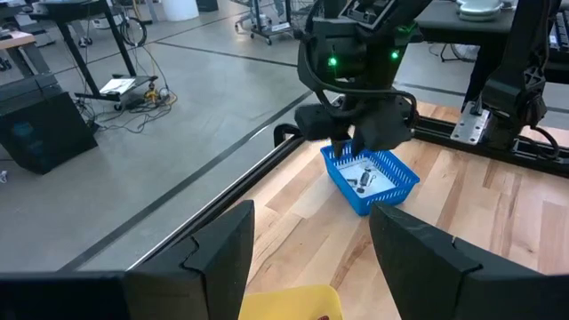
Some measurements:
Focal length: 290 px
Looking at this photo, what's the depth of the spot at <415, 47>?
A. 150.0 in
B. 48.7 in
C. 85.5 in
A
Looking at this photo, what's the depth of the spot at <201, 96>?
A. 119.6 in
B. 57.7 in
A
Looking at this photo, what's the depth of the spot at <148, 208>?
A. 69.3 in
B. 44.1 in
A
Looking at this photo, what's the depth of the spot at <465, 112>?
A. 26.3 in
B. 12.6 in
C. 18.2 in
A
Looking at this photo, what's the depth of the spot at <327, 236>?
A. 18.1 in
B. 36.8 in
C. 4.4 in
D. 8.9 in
A
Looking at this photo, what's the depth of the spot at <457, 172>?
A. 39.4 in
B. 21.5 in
B
